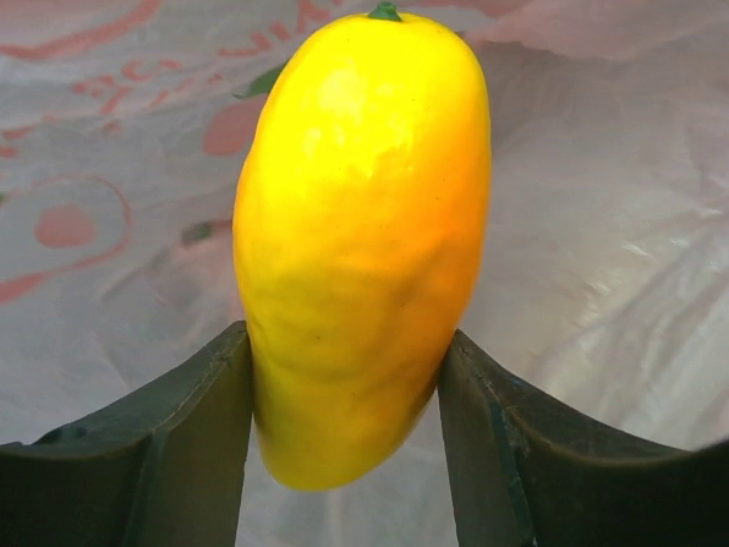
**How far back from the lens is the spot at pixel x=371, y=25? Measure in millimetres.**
Its depth is about 102 mm.

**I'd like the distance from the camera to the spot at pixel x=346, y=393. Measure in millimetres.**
Its depth is about 116 mm.

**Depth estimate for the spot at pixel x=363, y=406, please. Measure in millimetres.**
Somewhere near 119 mm.

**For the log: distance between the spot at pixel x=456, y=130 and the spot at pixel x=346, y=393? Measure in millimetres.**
roughly 59 mm

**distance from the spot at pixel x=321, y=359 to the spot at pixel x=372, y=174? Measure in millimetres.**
About 40 mm, straight-line.

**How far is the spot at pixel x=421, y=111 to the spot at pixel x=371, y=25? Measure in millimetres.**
About 22 mm.

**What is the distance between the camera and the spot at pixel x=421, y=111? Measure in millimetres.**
Depth: 96 mm.

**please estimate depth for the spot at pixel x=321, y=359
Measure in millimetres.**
Roughly 110 mm.

